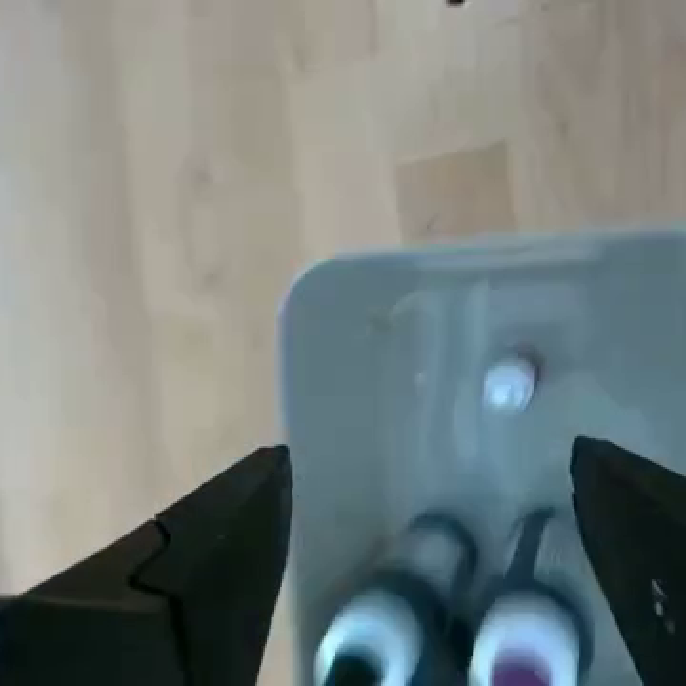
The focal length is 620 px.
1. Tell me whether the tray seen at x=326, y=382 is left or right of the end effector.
left
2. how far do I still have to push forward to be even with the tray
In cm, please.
around 11.2 cm
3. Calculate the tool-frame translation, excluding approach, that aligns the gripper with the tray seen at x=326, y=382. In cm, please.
2.7 cm to the left, 3.3 cm down
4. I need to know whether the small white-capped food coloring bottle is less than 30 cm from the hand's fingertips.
yep
